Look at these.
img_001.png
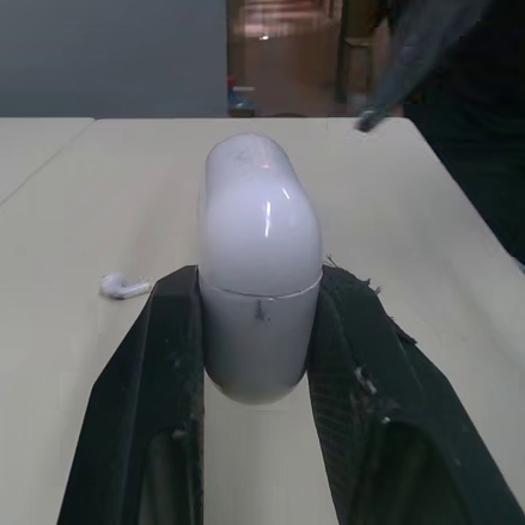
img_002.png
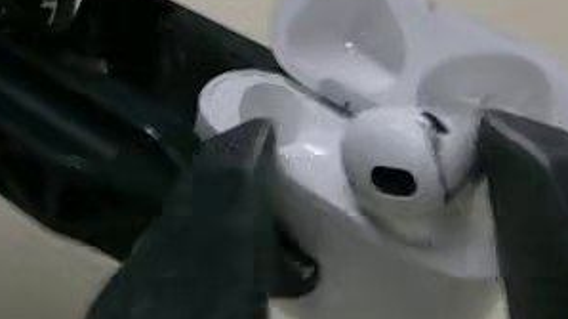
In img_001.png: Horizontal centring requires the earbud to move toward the right.
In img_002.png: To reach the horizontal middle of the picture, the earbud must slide left.
